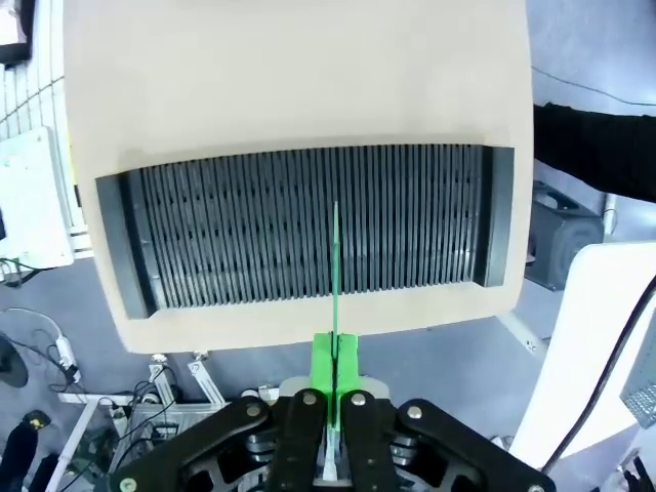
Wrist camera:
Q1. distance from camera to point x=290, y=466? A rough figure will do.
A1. 8 cm

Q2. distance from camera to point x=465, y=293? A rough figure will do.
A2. 50 cm

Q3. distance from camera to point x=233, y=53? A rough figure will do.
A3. 36 cm

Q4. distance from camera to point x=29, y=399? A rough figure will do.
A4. 158 cm

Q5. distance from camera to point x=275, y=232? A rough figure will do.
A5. 42 cm

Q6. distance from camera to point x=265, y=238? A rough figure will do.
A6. 42 cm

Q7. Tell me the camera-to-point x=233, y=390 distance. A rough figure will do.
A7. 163 cm

